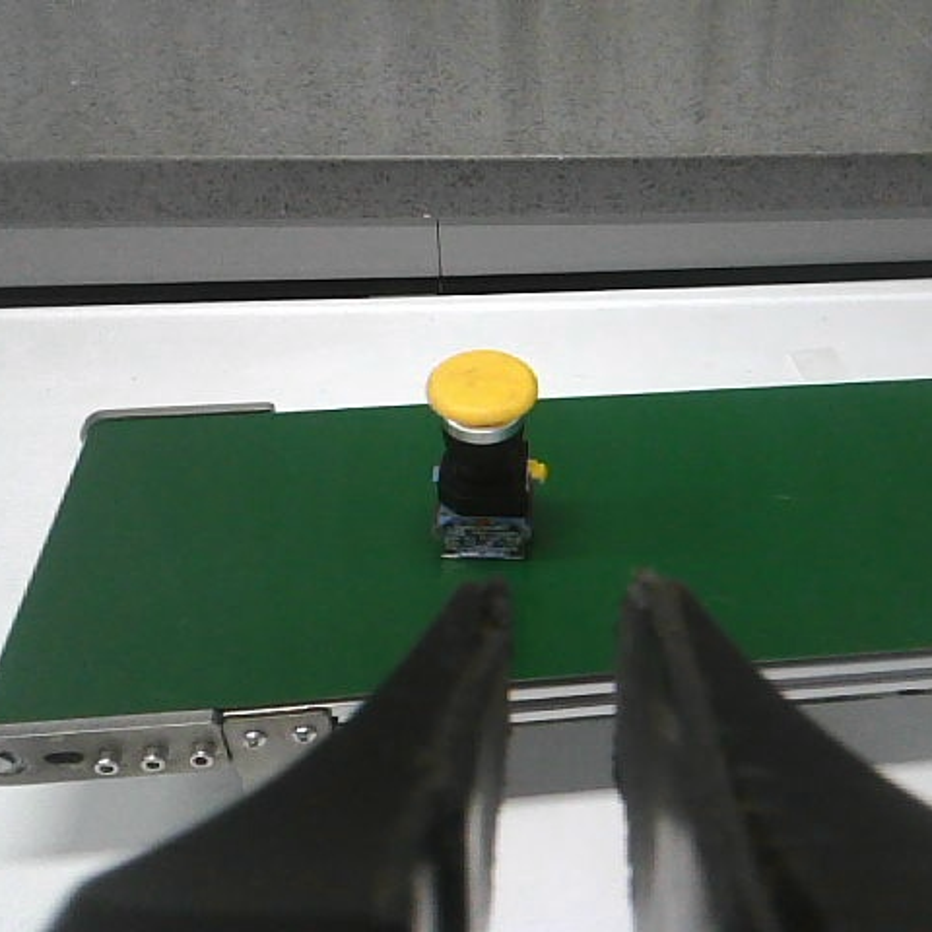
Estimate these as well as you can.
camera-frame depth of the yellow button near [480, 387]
13 in
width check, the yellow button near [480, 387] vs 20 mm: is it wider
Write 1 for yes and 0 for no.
1
